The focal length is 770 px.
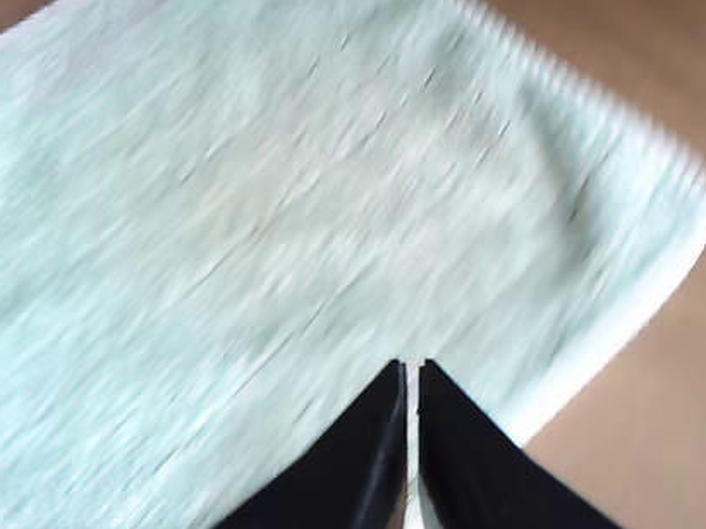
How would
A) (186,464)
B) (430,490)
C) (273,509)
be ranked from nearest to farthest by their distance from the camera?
(273,509), (430,490), (186,464)

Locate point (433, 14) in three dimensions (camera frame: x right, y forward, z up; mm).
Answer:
(36, 340, 112)

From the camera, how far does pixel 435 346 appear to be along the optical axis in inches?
10.48

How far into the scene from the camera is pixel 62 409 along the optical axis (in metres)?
0.27

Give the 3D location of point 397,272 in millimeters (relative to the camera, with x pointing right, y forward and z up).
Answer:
(16, 280, -3)

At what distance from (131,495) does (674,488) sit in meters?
0.17

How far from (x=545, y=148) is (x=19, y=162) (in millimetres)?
211

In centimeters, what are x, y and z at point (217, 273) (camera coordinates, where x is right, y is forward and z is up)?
(-4.9, 28.7, -0.3)

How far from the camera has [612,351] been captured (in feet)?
0.86

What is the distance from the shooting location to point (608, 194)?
28.9cm

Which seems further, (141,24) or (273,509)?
(141,24)

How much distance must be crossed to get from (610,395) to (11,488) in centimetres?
19.7

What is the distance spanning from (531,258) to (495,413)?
6.1 cm

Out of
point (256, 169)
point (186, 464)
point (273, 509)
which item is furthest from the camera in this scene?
point (256, 169)

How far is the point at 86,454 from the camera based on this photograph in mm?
265

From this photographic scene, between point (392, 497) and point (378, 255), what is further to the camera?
point (378, 255)

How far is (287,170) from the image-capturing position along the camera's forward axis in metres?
0.30

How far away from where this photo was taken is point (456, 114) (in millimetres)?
315

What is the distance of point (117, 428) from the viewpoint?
26.7cm

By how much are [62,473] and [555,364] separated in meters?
0.17

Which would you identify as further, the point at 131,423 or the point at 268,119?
the point at 268,119

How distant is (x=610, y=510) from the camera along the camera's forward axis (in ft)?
0.78
